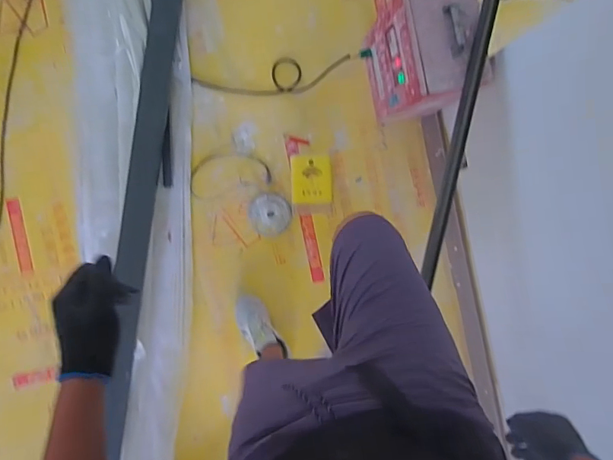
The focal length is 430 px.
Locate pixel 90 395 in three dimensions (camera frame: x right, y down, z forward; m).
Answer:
(-0.243, 0.186, 0.467)

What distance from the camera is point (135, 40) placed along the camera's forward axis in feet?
4.226

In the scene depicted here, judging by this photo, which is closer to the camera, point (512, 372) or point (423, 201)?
point (512, 372)

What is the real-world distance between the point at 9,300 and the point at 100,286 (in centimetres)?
119.4

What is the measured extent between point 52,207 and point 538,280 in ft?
4.753

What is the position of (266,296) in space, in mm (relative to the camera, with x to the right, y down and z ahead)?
(-143, 229, 1486)

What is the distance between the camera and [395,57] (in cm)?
124.1

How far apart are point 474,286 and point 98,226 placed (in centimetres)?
129.8

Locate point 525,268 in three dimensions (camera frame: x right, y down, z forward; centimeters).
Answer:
(54.6, 9.4, 112.9)

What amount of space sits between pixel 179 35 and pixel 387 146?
0.797m

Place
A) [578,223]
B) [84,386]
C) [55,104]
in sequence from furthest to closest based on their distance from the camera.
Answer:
[55,104] > [578,223] > [84,386]

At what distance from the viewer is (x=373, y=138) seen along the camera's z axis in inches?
58.89

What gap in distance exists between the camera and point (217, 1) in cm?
137.8

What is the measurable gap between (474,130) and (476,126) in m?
0.014

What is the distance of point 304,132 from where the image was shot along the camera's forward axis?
147.1 cm

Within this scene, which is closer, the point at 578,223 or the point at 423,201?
the point at 578,223

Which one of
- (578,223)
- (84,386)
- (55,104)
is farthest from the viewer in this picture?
(55,104)

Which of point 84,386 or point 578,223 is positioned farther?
point 578,223

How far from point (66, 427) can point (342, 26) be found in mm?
1340

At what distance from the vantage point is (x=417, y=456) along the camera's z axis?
0.542 m

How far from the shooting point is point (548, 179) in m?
0.992

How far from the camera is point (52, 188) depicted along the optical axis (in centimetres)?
134.9

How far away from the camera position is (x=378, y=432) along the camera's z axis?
568mm
